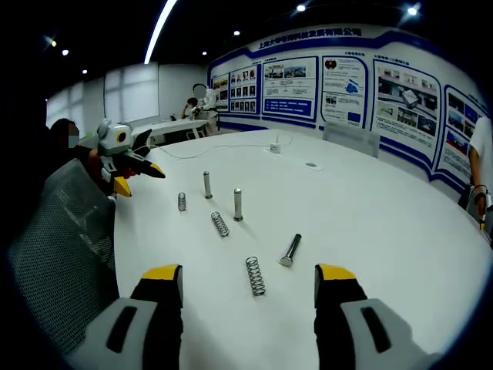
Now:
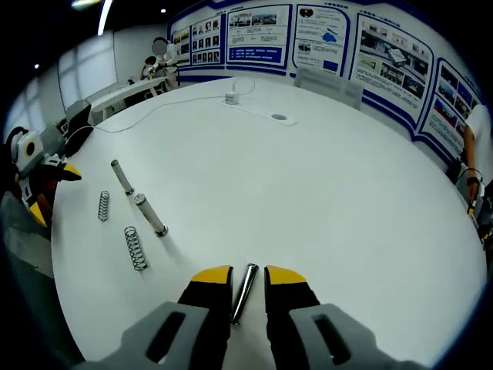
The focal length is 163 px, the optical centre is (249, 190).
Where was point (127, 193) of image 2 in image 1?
[206, 197]
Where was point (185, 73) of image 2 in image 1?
[224, 119]
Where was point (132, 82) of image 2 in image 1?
[174, 118]
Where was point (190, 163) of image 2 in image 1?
[253, 187]
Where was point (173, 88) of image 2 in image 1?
[215, 132]
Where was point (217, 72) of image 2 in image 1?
[254, 121]
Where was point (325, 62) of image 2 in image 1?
[349, 113]
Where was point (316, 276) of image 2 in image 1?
[336, 248]
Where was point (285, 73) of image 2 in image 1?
[314, 126]
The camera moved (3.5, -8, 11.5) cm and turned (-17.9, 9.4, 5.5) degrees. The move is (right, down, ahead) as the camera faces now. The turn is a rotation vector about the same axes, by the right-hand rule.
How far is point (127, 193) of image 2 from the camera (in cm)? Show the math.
In image 1: (206, 197)
Lens distortion: too large to triangulate
Depth ≈ 19.3 cm
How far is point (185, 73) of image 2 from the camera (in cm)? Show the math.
In image 1: (224, 119)
Lens distortion: too large to triangulate
Depth ≈ 300.2 cm
